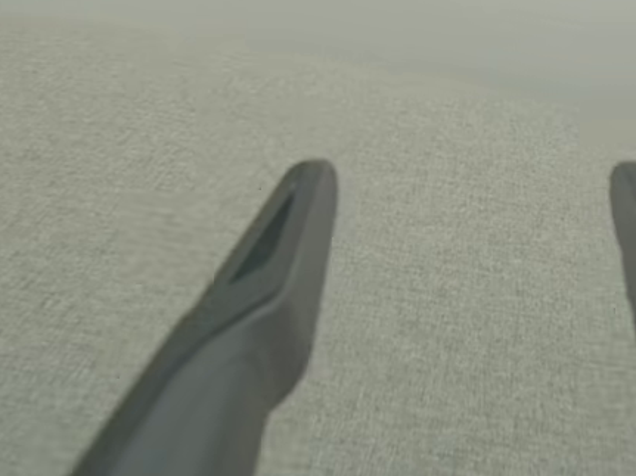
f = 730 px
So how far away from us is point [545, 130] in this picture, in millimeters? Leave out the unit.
380
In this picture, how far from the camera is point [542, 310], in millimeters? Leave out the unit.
261
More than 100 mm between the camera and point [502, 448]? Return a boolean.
true
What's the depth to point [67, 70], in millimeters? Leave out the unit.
414
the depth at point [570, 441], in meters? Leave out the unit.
0.219
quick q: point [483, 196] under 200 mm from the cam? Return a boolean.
false
